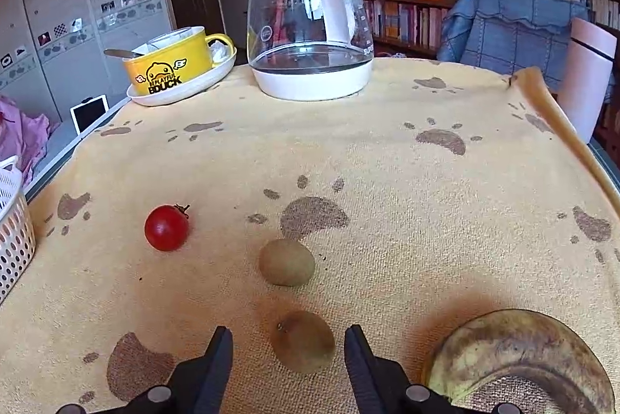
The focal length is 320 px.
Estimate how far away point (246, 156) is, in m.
0.254
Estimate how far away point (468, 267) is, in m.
0.162
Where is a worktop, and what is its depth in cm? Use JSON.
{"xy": [445, 222], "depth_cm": 18.5}
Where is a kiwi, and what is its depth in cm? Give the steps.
Position in the image: (302, 341)
Opposite edges: (288, 313), (317, 370)
Apparent span = √((317 - 288)² + (370 - 313)²) = 64 px
Real span ≈ 2.7 cm
Depth = focal length · real span / apparent span = 320 · 2.7 / 64 = 13.5 cm
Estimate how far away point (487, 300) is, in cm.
14.6
